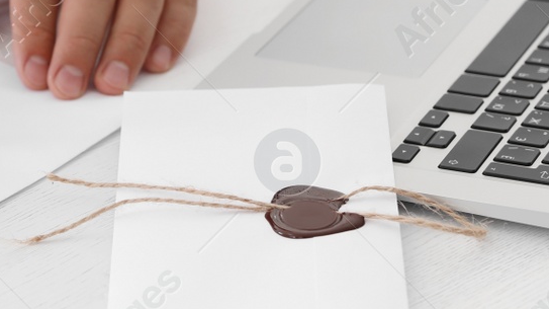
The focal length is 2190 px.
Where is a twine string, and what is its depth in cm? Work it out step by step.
Location: (260, 208)
Edge pixels: (20, 240), (482, 227)
Size in pixels = √((482 − 20)² + (240 − 227)²) = 462 px
Actual size ≈ 17.8 cm
Depth = focal length × actual size / size in pixels = 2190 × 17.8 / 462 = 84.4 cm
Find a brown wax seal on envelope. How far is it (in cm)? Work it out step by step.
Location: (311, 213)
Edge pixels: (266, 213), (365, 217)
Size in pixels = √((365 − 266)² + (217 − 213)²) = 99 px
Actual size ≈ 3.8 cm
Depth = focal length × actual size / size in pixels = 2190 × 3.8 / 99 = 84.1 cm
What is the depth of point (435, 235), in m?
0.837
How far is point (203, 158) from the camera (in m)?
0.885
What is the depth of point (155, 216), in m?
0.854
